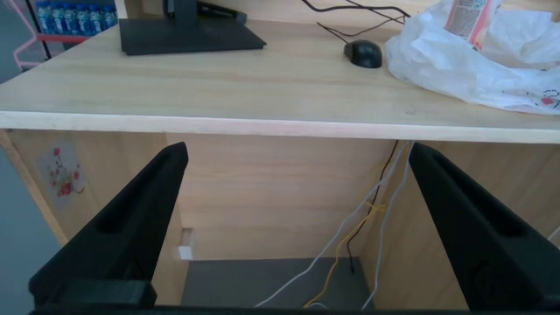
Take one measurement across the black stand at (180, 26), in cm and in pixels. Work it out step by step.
Physical size ~ 22.4 cm
Endpoints: (120, 29), (245, 23)
Size in the image = sqrt((245 - 120)**2 + (29 - 23)**2) = 125 px
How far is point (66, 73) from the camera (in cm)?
34.3
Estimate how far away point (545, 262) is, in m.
0.072
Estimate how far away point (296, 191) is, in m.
0.995
